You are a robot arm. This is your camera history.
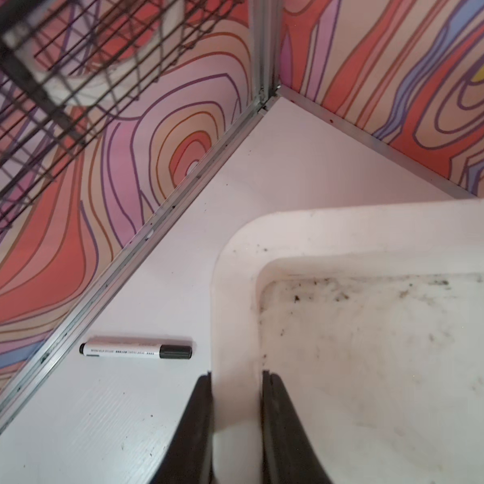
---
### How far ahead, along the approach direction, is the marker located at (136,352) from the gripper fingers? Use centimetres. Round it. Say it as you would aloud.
eighteen centimetres

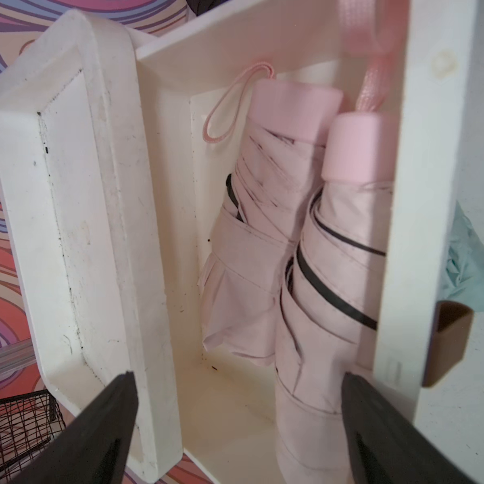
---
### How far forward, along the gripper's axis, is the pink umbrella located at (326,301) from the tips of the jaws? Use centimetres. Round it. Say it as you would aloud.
three centimetres

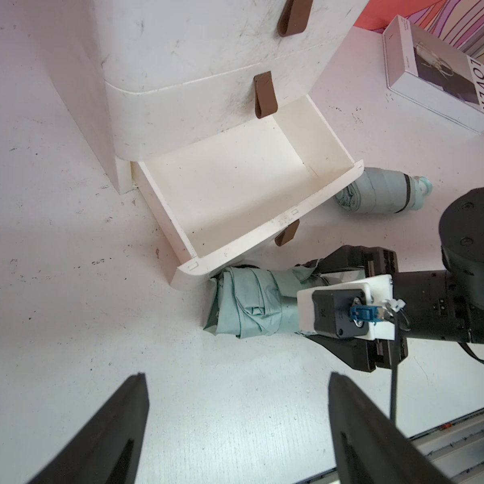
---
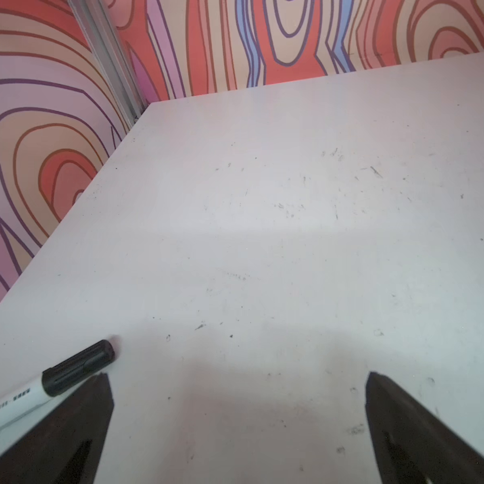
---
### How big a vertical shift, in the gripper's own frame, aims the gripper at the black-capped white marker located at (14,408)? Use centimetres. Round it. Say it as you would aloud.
down by six centimetres

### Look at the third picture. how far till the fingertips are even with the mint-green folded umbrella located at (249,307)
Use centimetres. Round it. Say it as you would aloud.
fourteen centimetres

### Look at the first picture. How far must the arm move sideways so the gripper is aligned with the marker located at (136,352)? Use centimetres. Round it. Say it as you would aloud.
left by twelve centimetres

